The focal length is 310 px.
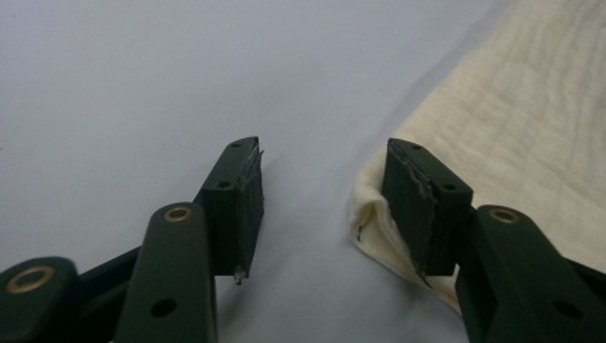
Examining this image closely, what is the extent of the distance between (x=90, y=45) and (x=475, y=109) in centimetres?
17.0

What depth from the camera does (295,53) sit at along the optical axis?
5.73 inches

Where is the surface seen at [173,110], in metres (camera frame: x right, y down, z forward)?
(-0.053, -0.025, 0.126)

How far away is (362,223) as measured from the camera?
9.5 centimetres

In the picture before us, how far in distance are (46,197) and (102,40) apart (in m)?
0.08

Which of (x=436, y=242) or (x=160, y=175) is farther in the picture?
(x=160, y=175)

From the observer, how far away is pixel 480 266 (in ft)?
0.21

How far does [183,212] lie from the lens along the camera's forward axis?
0.07 metres

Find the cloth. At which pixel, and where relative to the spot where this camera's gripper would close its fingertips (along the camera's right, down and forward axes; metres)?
[528,129], offset (0.078, -0.018, 0.008)

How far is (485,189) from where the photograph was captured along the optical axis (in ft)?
0.34

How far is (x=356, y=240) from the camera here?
0.321 ft

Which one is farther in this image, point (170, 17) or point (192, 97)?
point (170, 17)

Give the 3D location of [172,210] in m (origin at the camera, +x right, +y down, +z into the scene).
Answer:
(-0.030, 0.009, 0.071)

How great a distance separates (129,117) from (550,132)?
6.57 inches

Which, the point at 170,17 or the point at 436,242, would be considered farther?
the point at 170,17

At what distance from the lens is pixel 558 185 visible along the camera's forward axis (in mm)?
106

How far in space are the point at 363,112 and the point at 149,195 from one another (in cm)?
8.9

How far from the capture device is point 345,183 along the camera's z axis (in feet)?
0.38
